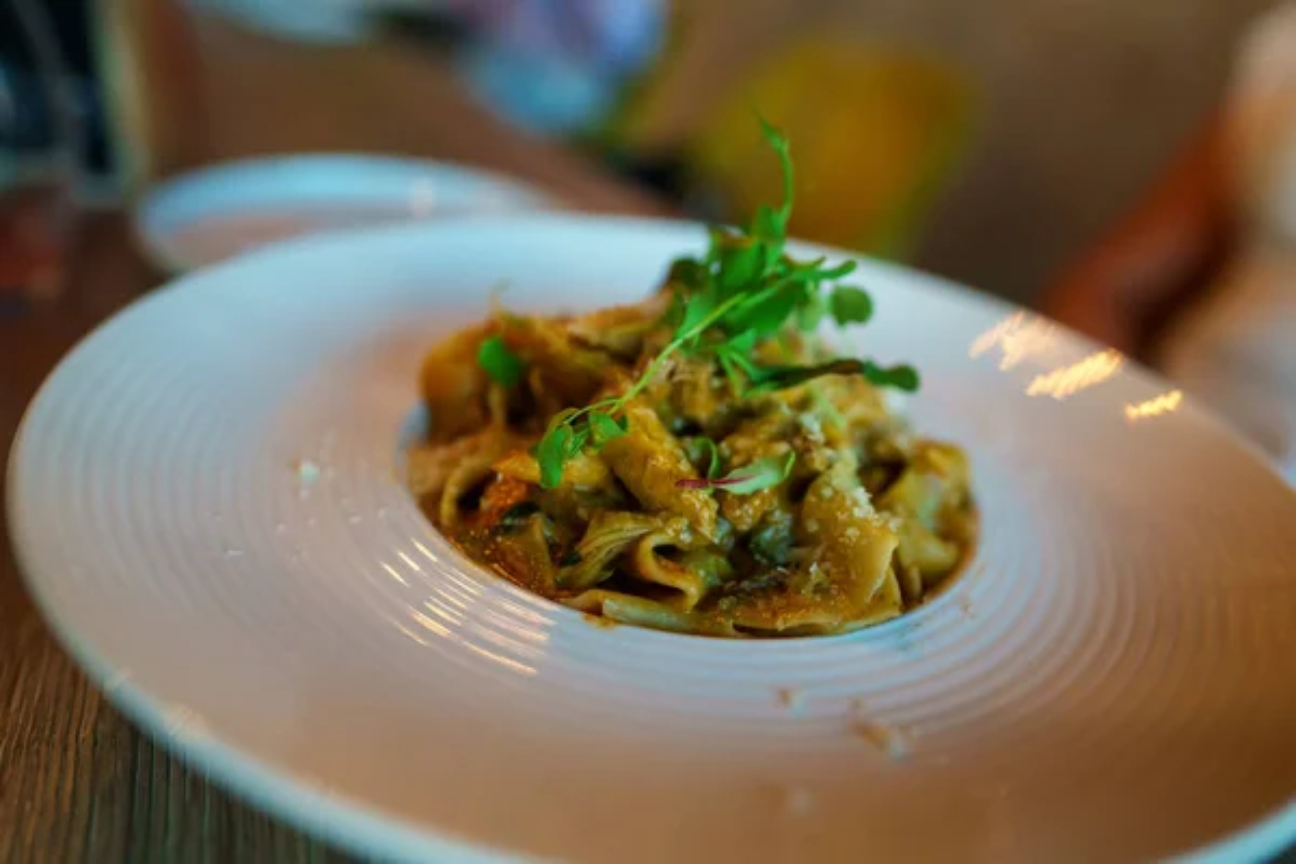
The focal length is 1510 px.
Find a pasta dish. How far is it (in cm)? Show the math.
Location: (694, 454)
Edge pixels: (430, 420), (966, 484)
Apparent size = √((966 - 430)² + (484 - 420)²) = 540 px
Physical size ≈ 12.2 cm
Depth = focal length · physical size / apparent size = 1510 · 12.2 / 540 = 34.1 cm
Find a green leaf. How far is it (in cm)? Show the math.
Location: (748, 476)
Edge pixels: (677, 484), (795, 461)
Apparent size = √((795 - 677)² + (484 - 461)²) = 120 px
Physical size ≈ 2.7 cm
Depth = focal length · physical size / apparent size = 1510 · 2.7 / 120 = 34.0 cm
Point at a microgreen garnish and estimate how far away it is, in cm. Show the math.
Location: (729, 327)
Edge pixels: (538, 452), (854, 262)
Apparent size = √((854 - 538)² + (452 - 262)²) = 369 px
Physical size ≈ 8.5 cm
Depth = focal length · physical size / apparent size = 1510 · 8.5 / 369 = 34.8 cm
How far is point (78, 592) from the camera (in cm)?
26.1
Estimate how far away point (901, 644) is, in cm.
30.5
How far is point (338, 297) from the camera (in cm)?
38.4
